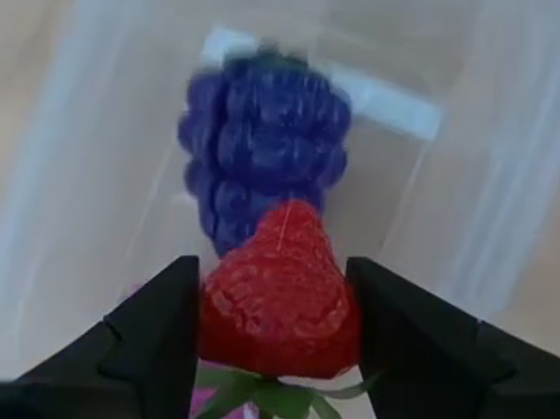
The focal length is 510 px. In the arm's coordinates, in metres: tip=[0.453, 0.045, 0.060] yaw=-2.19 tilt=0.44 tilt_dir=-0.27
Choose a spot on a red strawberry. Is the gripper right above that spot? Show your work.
Red strawberry: pixel (280, 298)
Going straight down, the gripper lands at: (279, 283)
Error right in the image ≈ 0.001 m
Error up in the image ≈ 0.000 m
Image right, in the arm's axes = (cos(yaw), sin(yaw)) = (cos(-2.19), sin(-2.19)) = (-0.580, -0.814)
Image up, in the arm's axes = (-sin(yaw), cos(yaw)) = (0.814, -0.580)
Move = error right · image right + error up · image up = 0.001 · (-0.580, -0.814) + 0.000 · (0.814, -0.580) = (-0.001, -0.001) m
Goal = tip + move = (0.453, 0.045) + (-0.001, -0.001) = (0.452, 0.044) m
Length of the move = √((-0.001)² + (-0.001)²) = 0.001 m
Lined up (within 0.02 m)? 0.001 < 0.02, so yes
